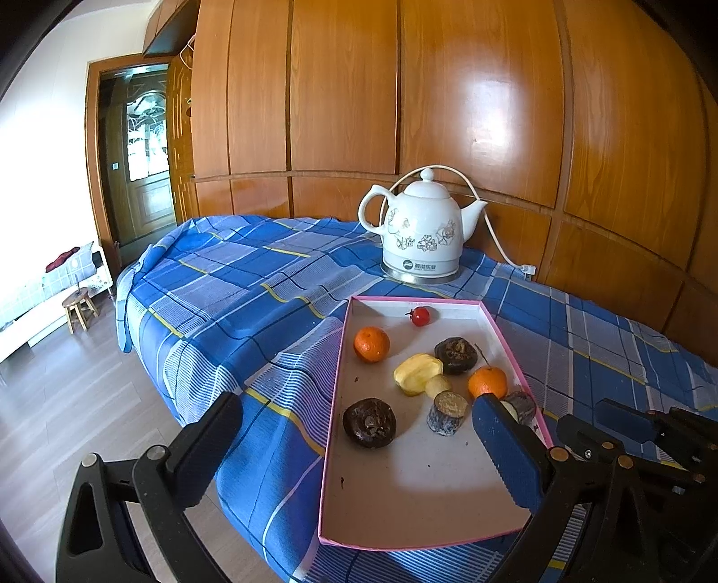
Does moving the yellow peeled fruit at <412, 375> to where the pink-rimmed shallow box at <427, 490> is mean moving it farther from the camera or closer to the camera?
closer
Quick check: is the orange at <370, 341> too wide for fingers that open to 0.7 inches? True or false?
True
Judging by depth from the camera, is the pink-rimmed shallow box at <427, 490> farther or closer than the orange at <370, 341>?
closer
